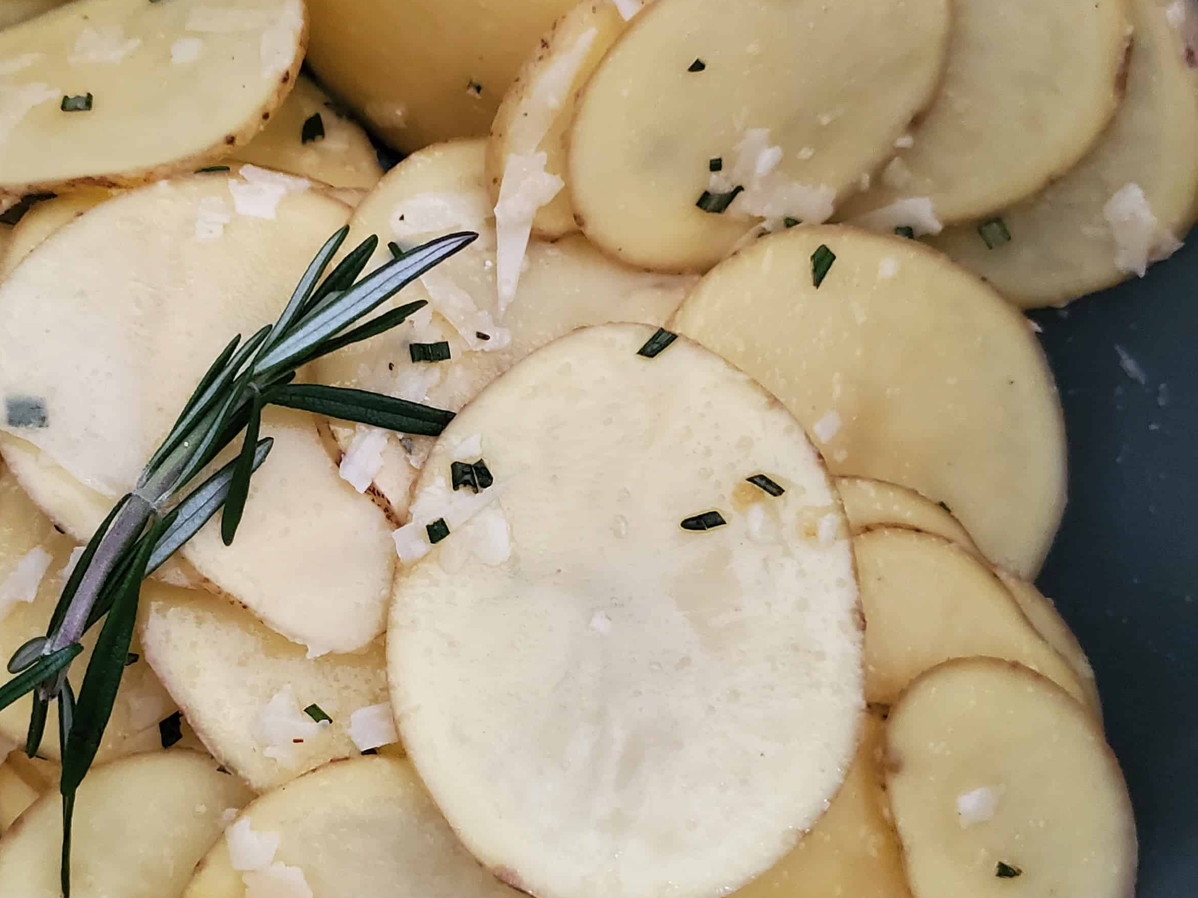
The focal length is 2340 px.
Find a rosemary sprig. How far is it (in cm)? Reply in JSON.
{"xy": [225, 491], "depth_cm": 24.5}
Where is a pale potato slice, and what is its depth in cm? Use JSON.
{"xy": [629, 630], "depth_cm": 24.5}
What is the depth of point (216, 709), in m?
0.252
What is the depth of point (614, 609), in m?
0.245
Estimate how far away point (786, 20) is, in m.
0.252
